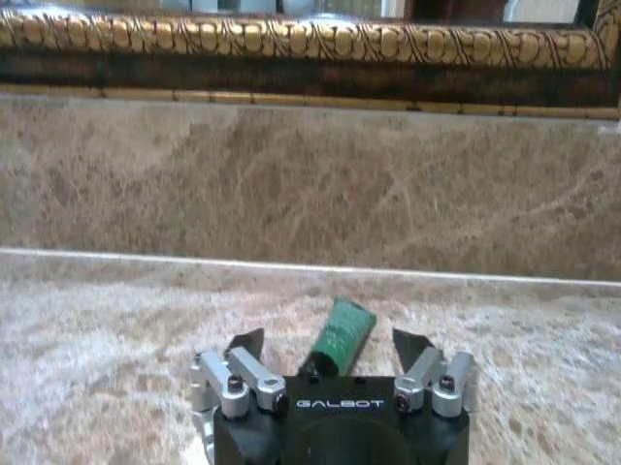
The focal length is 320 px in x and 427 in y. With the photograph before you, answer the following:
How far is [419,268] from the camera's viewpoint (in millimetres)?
336

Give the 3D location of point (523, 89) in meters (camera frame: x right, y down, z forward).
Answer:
(0.194, -0.103, 0.288)

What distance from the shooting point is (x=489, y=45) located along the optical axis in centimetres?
27.0

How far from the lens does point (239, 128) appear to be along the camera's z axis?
0.309 m

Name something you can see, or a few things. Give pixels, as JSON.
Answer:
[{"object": "green tube", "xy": [340, 335]}]

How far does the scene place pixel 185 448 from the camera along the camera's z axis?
174 mm

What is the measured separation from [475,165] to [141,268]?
13.64 inches

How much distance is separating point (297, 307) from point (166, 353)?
0.109 m

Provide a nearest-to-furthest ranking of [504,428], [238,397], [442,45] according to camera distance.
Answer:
[238,397] < [504,428] < [442,45]

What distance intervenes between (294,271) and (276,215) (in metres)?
0.048

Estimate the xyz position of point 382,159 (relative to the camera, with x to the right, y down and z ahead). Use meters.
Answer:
(0.069, -0.059, 0.311)

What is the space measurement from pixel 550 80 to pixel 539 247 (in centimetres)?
12.4

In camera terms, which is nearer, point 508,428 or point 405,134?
point 508,428

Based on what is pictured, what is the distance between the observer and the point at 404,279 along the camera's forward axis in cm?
32.5

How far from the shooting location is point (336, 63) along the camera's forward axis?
28.6 centimetres

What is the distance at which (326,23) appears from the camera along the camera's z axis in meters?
0.279

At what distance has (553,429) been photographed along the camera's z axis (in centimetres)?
19.2

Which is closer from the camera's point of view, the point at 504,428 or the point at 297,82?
the point at 504,428
